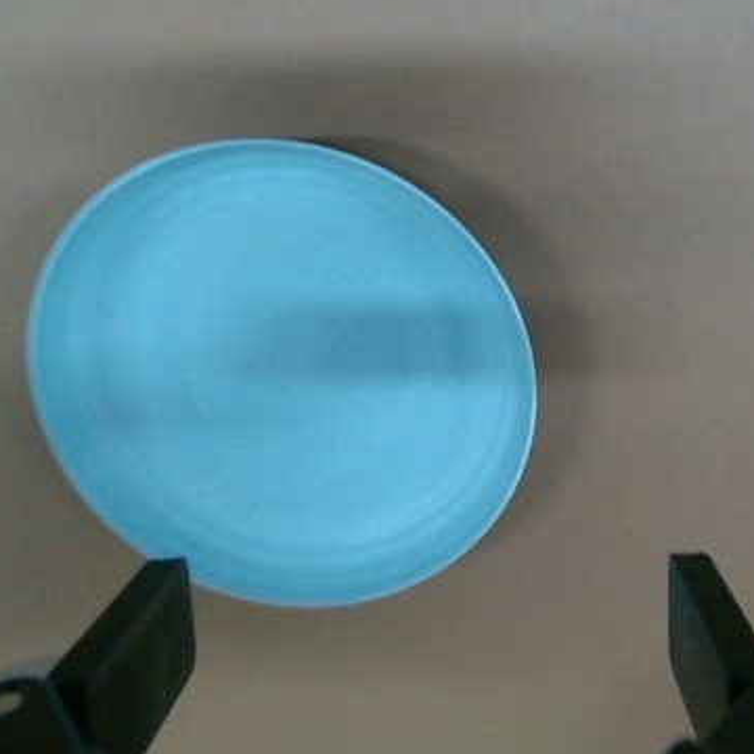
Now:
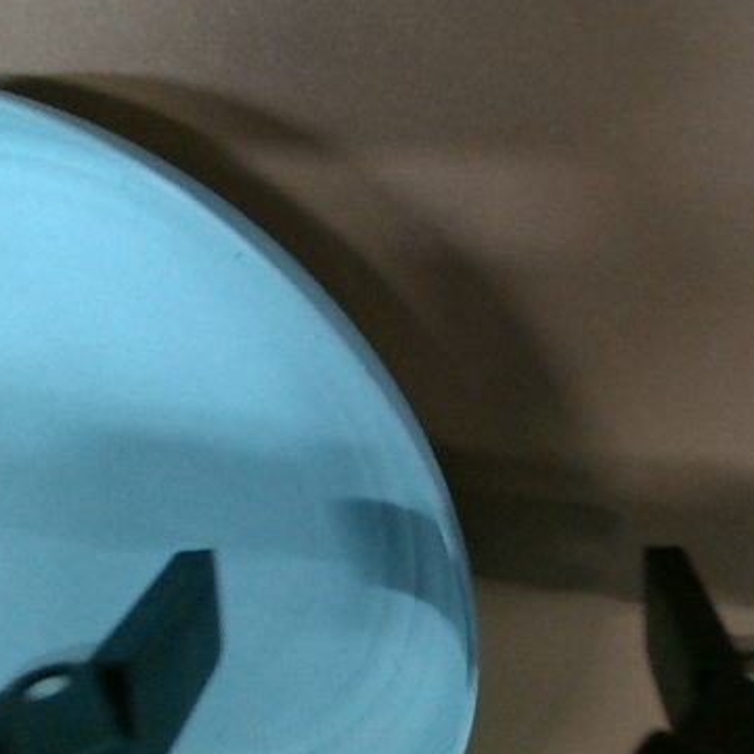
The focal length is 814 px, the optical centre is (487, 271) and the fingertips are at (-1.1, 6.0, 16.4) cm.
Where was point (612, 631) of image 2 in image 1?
[590, 394]
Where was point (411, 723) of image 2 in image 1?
[494, 456]
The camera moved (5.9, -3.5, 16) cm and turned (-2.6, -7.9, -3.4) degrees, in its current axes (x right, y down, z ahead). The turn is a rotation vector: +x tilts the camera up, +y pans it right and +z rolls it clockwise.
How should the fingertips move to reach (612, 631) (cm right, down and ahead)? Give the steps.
Same point in image 1: (590, 394)
Lens distortion: small
With the camera's turn undone = (590, 394) rotated by (2.6, 7.9, 3.4) degrees = (699, 369)
Disparity in y = 369 - 631 = -262 px
Pixels from centre = 369 - 271 = 98 px
Depth = (focal length * move down - pixels from centre * move ahead) / disparity = (814 * (-3.5) - 98 * 16) / (-262) = (-2849 - 1568) / (-262) = -4417 / (-262) = 16.9 cm
Right of the camera = (x - centre x) * depth / focal length = (612 - 487) * 16.9 / 814 = 2.6 cm
Down from the camera = (y - centre y) * depth / focal length = (631 - 271) * 16.9 / 814 = 7.5 cm
Offset = (right, down, depth) - fingertips = (2.6, 7.5, 16.9) - (-1.1, 6.0, 16.4) = (3.7, 1.5, 0.5) cm
Between the fingers? maybe
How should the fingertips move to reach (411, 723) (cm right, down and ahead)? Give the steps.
Same point in image 1: (494, 456)
Lens distortion: small
With the camera's turn undone = (494, 456) rotated by (2.6, 7.9, 3.4) degrees = (596, 423)
Disparity in y = 423 - 723 = -300 px
Pixels from centre = 423 - 271 = 152 px
Depth = (focal length * move down - pixels from centre * move ahead) / disparity = (814 * (-3.5) - 152 * 16) / (-300) = (-2849 - 2432) / (-300) = -5281 / (-300) = 17.6 cm
Right of the camera = (x - centre x) * depth / focal length = (411 - 487) * 17.6 / 814 = -1.6 cm
Down from the camera = (y - centre y) * depth / focal length = (723 - 271) * 17.6 / 814 = 9.8 cm
Offset = (right, down, depth) - fingertips = (-1.6, 9.8, 17.6) - (-1.1, 6.0, 16.4) = (-0.5, 3.8, 1.2) cm
Between the fingers? no
